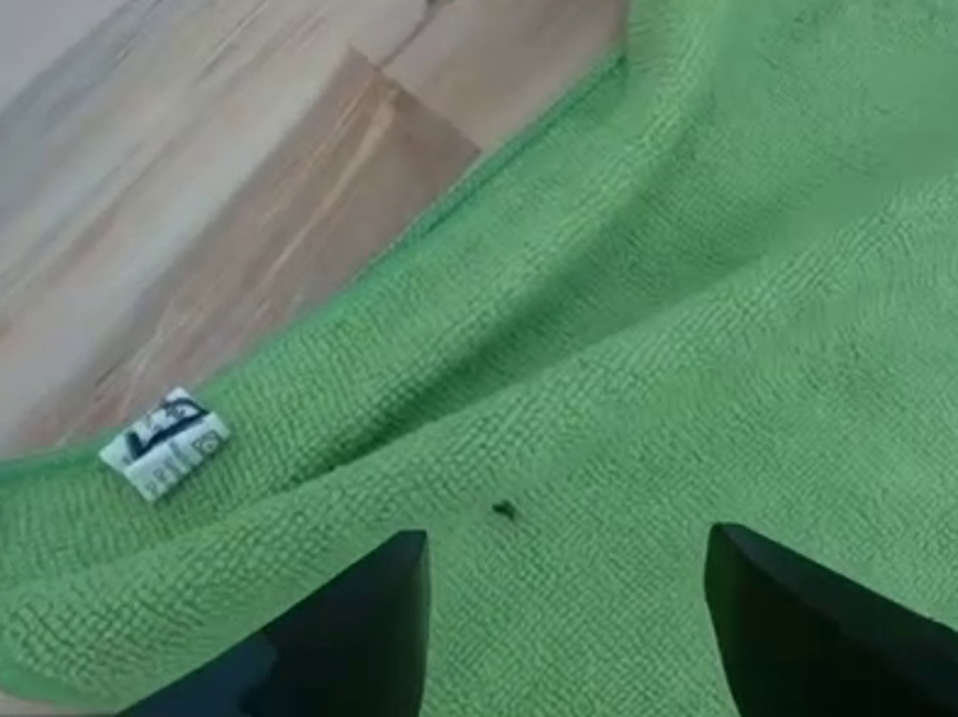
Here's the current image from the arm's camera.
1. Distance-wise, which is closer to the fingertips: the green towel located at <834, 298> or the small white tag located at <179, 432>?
The small white tag
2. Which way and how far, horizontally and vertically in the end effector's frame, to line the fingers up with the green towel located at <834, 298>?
Right: 0.069 m and up: 0.021 m
